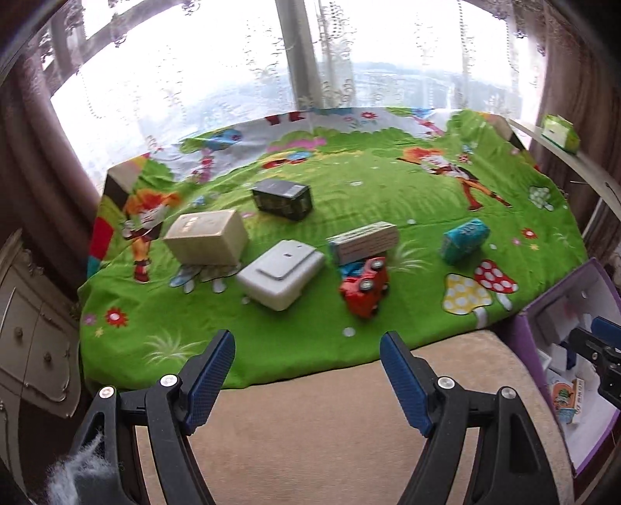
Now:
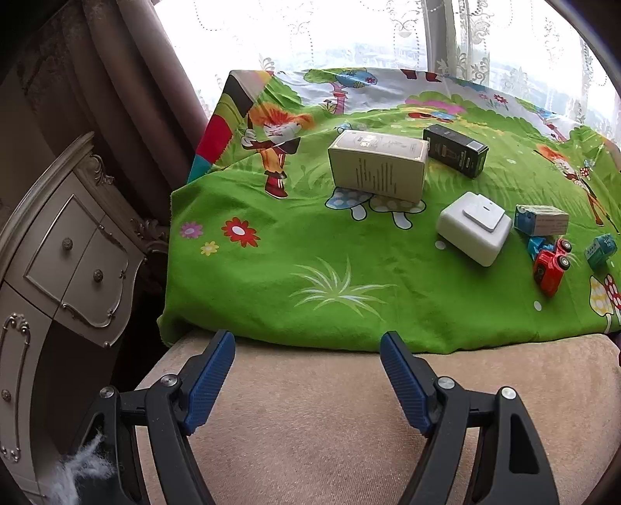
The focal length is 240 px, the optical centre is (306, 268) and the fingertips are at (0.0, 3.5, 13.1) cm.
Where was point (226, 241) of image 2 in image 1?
[108, 325]
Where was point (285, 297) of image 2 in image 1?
[140, 359]
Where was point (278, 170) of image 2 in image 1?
[145, 258]
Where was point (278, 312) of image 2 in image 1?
[137, 369]
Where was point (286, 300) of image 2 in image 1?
[141, 361]
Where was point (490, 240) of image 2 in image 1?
[275, 288]
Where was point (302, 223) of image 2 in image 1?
[152, 303]
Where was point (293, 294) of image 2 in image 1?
[144, 357]
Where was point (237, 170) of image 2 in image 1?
[115, 265]
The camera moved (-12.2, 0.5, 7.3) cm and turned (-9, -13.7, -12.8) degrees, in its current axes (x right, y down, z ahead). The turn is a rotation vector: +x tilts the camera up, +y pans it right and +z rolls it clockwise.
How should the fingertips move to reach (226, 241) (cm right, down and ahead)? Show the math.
Same point in image 1: (108, 325)
Lens distortion: too large to triangulate
Depth by eye ≈ 19.4 cm
Right of the camera ≈ -6.7 cm
Down from the camera ≈ -2.3 cm
Offset = (right, down, depth) - fingertips = (-6.7, -2.3, 19.4) - (0.0, 3.5, 13.1) = (-6.7, -5.8, 6.3) cm
Between the fingers? no
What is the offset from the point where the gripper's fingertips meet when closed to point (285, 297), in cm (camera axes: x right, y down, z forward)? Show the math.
Same point in image 1: (140, 359)
Lens distortion: too large to triangulate
Depth by eye ≈ 17.1 cm
Right of the camera = (x - centre x) · depth / focal length = (285 - 306) · 17.1 / 240 = -1.5 cm
Down from the camera = (y - centre y) · depth / focal length = (297 - 268) · 17.1 / 240 = 2.1 cm
Offset = (right, down, depth) - fingertips = (-1.5, 2.1, 17.1) - (0.0, 3.5, 13.1) = (-1.5, -1.4, 4.0) cm
Between the fingers? no
